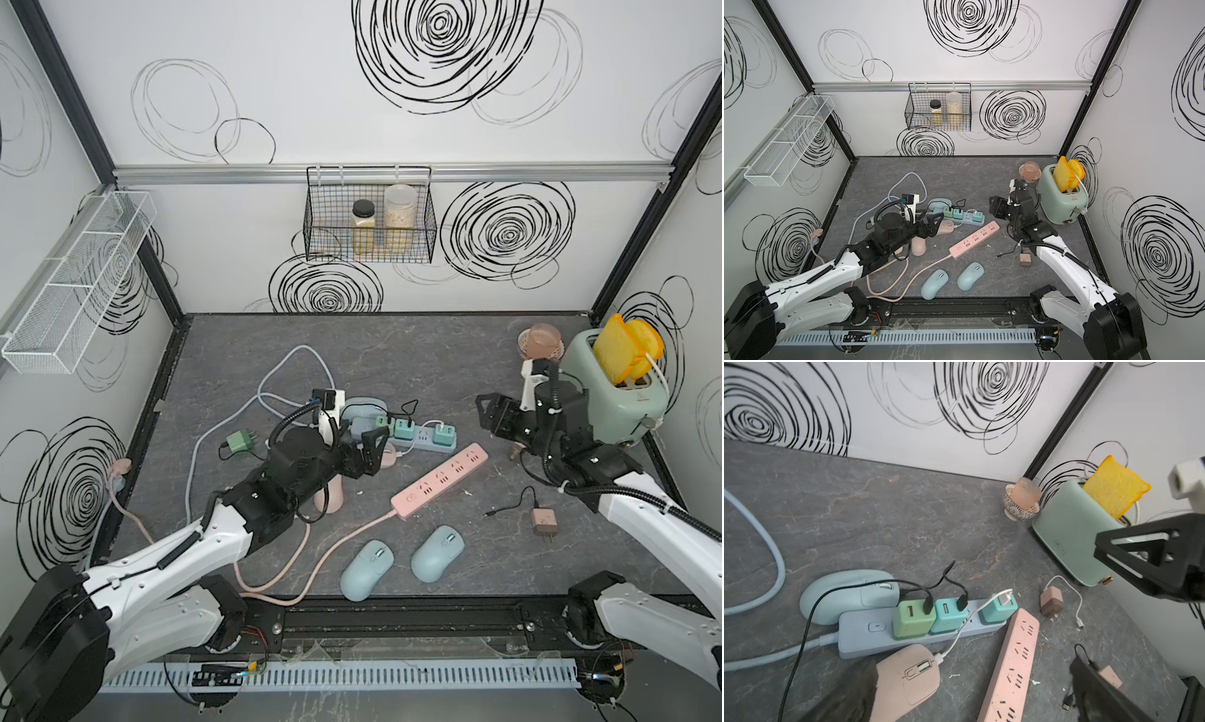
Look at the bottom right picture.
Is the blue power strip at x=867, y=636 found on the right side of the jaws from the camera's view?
no
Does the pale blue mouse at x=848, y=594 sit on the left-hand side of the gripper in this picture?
yes
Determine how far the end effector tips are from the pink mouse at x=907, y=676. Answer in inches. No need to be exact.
7 inches in a straight line.
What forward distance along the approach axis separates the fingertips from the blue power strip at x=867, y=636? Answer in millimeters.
Roughly 112 millimeters ahead of the tips.
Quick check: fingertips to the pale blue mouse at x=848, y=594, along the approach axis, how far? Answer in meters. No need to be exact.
About 0.14 meters, forward only.
